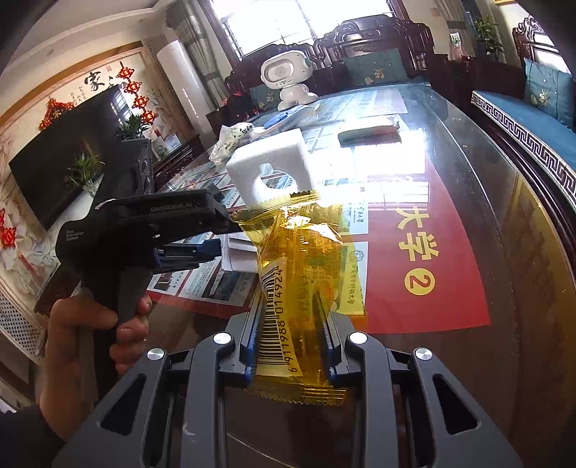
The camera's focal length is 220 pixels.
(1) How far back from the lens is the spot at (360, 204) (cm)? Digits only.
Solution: 22.6
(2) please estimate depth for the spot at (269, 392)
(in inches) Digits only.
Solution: 3.4
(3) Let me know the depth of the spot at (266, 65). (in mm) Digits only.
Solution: 815
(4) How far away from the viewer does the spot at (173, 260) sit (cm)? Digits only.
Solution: 18.7
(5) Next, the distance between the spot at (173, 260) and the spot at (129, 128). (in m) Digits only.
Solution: 2.317
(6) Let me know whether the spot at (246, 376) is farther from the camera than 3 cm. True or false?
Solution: true
